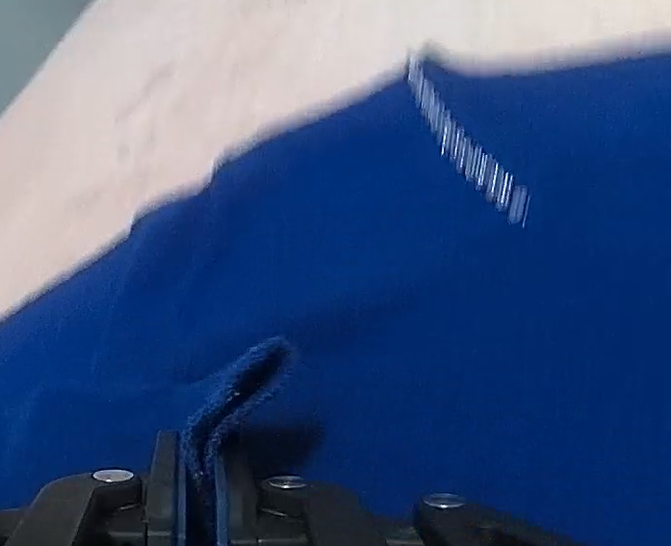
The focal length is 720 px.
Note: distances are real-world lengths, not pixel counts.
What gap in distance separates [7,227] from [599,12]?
1.179 ft

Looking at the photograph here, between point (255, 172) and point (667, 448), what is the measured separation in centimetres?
19.9

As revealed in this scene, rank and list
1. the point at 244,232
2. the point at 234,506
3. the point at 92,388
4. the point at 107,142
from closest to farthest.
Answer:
1. the point at 234,506
2. the point at 92,388
3. the point at 244,232
4. the point at 107,142

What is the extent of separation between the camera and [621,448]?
16.2 centimetres

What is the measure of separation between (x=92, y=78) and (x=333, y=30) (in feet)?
0.779

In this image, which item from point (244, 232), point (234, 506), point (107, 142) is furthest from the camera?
point (107, 142)

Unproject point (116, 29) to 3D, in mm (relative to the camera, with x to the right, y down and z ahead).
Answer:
(-185, -214, 579)

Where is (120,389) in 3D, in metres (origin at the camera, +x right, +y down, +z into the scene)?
(-0.073, 0.040, 0.235)

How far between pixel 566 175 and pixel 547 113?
0.114 ft

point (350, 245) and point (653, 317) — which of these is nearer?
point (653, 317)

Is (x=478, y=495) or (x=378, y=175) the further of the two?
(x=378, y=175)

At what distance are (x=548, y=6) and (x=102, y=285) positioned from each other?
232mm

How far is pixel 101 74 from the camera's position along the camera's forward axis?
20.15 inches

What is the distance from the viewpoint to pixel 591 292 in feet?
0.639

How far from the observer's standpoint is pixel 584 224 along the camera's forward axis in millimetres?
211

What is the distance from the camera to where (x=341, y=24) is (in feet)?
1.218

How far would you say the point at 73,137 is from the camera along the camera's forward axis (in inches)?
18.05

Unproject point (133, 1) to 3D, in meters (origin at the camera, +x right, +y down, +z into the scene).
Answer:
(-0.179, -0.252, 0.608)

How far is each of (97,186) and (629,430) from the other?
12.56 inches

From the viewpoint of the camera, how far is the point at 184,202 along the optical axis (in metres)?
0.305

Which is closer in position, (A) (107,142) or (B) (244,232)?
(B) (244,232)

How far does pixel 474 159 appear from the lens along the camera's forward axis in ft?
0.825

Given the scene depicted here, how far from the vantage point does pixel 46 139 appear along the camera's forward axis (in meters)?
0.485
